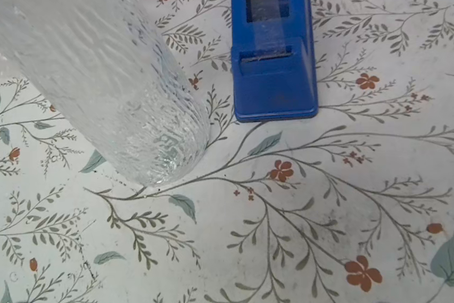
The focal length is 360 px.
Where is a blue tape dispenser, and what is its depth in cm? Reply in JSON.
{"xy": [273, 35], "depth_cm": 22.3}
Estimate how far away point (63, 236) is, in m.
0.28
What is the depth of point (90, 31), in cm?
15.8
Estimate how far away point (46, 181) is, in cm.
30.5
